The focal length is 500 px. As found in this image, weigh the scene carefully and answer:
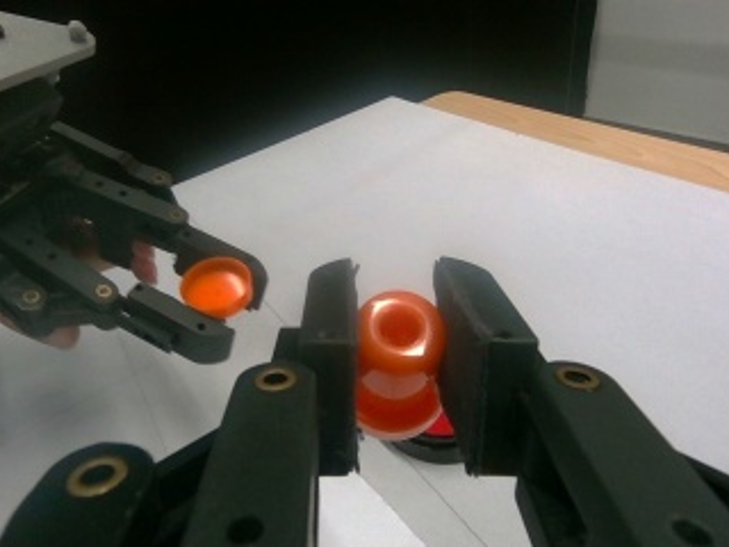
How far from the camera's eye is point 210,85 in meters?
0.553

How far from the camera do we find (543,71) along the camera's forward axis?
1.095 meters

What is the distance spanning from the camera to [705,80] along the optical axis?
1.415 meters

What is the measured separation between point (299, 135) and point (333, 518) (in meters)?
0.466

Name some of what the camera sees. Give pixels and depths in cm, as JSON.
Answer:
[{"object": "cap", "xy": [217, 283], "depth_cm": 18.6}]

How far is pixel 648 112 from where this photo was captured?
61.50 inches

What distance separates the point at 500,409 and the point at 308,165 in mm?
443

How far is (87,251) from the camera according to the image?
0.750 feet

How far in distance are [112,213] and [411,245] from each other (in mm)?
210

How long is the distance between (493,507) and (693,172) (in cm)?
35.2

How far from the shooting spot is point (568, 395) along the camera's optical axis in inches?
2.58

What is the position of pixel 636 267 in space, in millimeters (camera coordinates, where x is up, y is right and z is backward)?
(4, 165, -303)

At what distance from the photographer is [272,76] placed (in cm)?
60.4

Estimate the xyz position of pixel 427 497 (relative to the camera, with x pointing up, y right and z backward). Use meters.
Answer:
(-0.095, 0.027, -0.211)

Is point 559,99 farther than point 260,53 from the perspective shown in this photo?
Yes

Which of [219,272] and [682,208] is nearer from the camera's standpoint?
[219,272]

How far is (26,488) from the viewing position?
0.245 m

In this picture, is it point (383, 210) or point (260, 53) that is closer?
point (383, 210)
